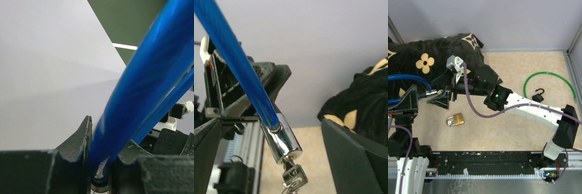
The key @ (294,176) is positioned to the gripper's right.
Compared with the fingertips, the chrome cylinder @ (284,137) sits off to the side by 10 mm right.
